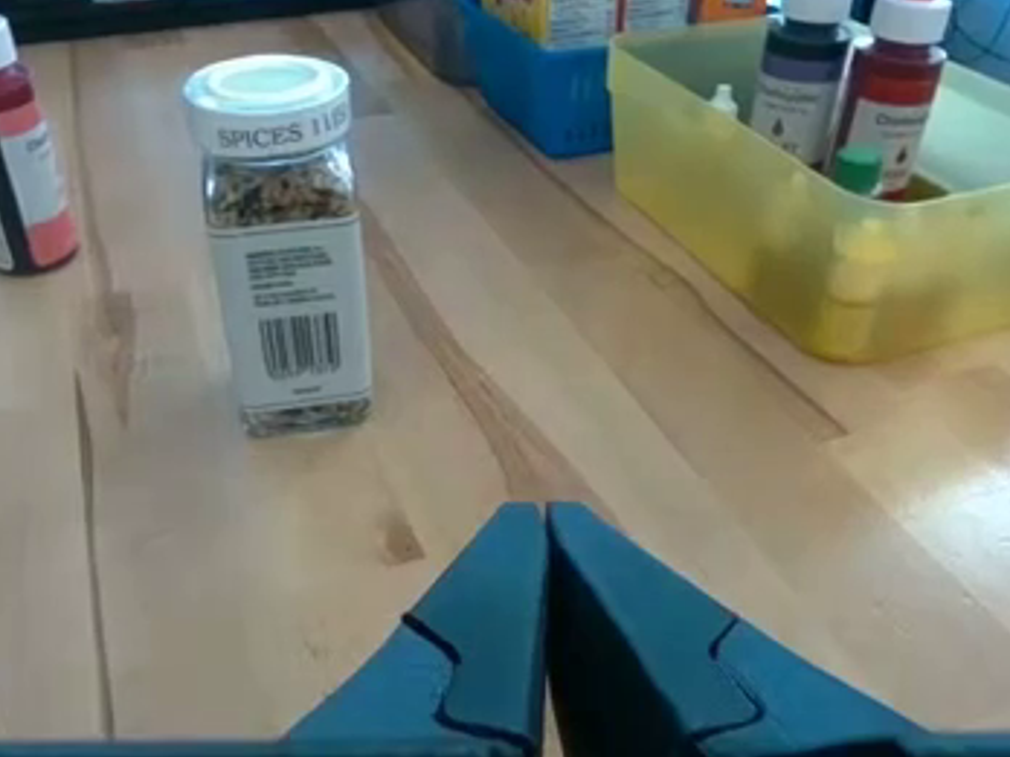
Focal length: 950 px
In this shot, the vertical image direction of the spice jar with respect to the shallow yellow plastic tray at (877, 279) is up.
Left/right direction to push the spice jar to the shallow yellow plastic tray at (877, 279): right.
